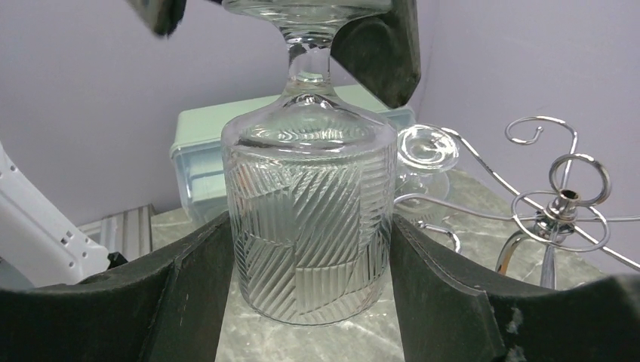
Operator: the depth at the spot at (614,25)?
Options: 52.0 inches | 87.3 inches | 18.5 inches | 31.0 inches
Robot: 18.5 inches
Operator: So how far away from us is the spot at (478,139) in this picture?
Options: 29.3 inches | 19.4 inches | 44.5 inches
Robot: 29.3 inches
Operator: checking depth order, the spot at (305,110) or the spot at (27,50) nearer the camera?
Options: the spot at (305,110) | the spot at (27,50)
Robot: the spot at (305,110)
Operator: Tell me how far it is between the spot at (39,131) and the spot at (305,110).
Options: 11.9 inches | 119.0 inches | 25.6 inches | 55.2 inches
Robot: 25.6 inches
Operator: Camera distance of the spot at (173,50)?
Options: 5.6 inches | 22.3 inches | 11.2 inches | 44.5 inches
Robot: 22.3 inches
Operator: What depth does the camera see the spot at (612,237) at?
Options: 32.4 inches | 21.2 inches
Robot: 21.2 inches
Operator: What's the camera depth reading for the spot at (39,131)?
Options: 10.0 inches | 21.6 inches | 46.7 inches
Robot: 21.6 inches
